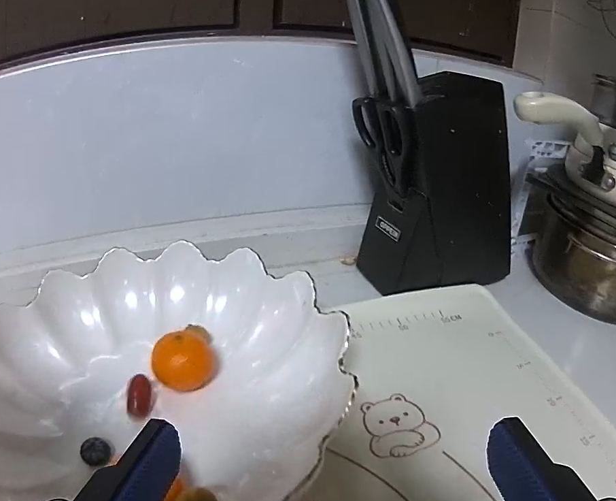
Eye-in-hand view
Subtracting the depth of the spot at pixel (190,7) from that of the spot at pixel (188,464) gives -0.15 m.
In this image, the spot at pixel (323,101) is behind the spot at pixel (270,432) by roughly 0.16 m.
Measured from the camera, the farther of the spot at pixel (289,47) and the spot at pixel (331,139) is the spot at pixel (331,139).
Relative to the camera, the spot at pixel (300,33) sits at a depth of 0.44 m.
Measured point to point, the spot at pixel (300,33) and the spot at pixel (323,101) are 0.10 m apart.
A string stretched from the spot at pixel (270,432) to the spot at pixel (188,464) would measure 0.06 m.
